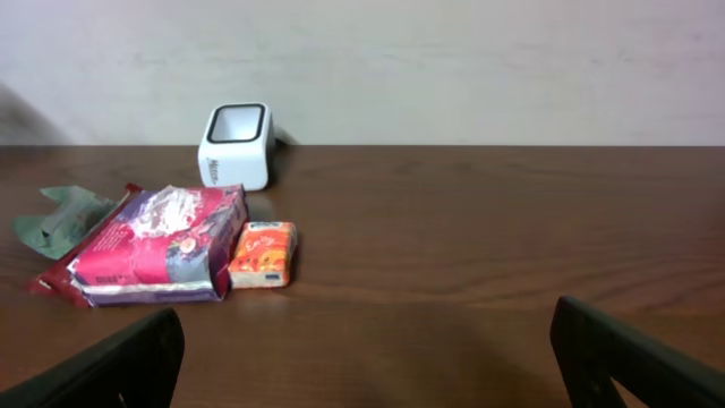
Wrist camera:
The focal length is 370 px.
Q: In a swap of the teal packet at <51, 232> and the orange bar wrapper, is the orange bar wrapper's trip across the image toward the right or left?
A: left
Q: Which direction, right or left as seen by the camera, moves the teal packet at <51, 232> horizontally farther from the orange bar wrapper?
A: left
